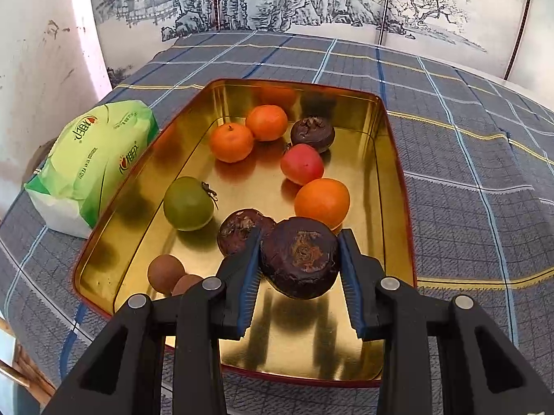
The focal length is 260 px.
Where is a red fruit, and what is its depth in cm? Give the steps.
Pixel: (302, 164)
Edge pixels: (282, 172), (320, 156)
Apparent size = √((320 - 282)² + (172 - 156)²) = 41 px
True size ≈ 3.2 cm
Distance from the camera = focal length × true size / apparent size = 260 × 3.2 / 41 = 20.3 cm
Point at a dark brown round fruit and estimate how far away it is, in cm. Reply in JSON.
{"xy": [299, 254], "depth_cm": 10.2}
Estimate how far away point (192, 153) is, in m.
0.23
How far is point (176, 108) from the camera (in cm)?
29.6
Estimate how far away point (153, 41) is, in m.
0.66
